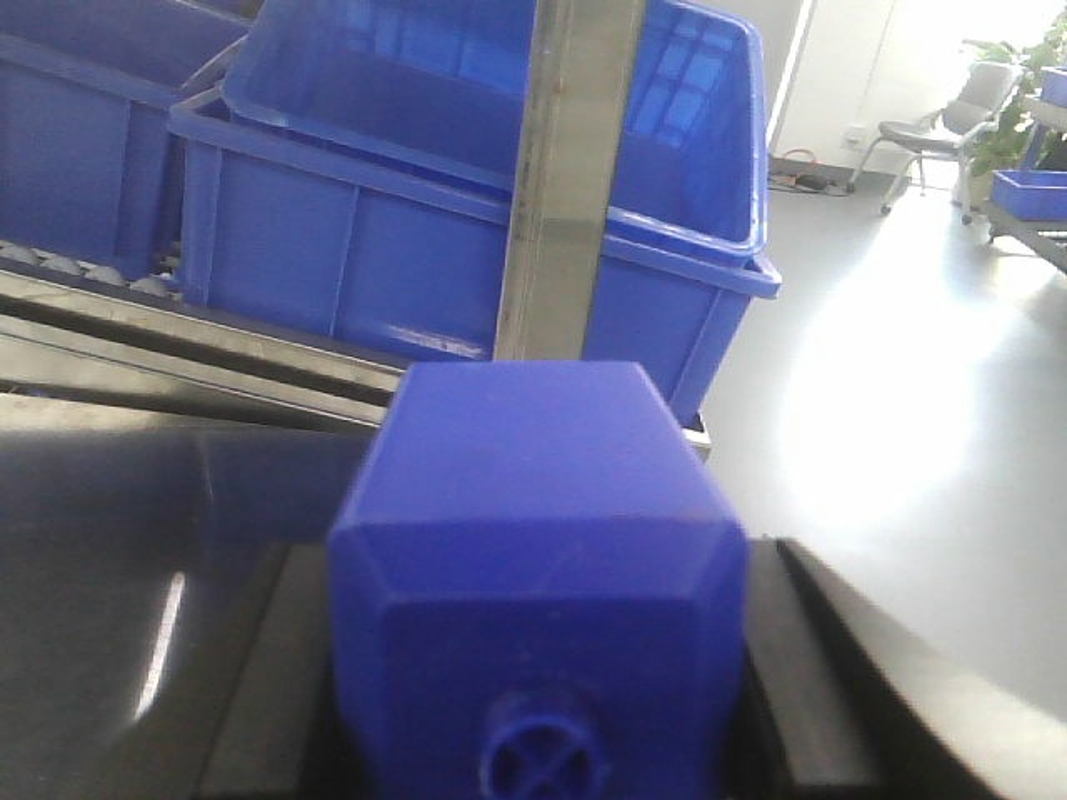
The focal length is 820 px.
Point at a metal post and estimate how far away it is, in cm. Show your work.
Location: (584, 50)
Edges: (517, 171), (611, 185)
Span in the image = √((611 − 517)² + (185 − 171)²) = 95 px
Real span ≈ 6.2 cm
Distance = focal length × real span / span in the image = 820 × 6.2 / 95 = 53.5 cm
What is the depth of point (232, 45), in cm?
78.9
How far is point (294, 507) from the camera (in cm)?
54.9
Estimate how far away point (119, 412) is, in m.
0.613
